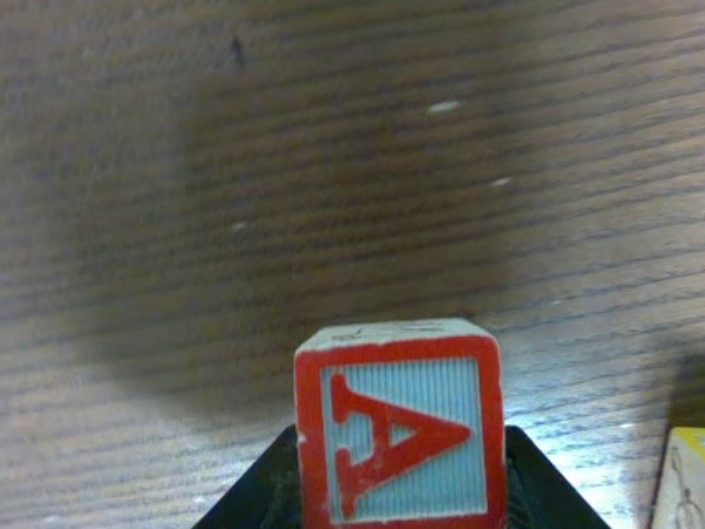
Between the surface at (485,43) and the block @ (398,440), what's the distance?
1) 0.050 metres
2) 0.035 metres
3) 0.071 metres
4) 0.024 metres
3
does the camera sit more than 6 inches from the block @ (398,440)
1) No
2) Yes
1
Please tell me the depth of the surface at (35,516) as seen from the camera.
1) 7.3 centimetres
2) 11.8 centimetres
2
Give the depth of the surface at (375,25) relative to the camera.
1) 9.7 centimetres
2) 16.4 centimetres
1
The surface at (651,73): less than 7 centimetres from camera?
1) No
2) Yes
1
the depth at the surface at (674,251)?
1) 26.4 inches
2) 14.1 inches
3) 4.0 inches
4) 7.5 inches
3
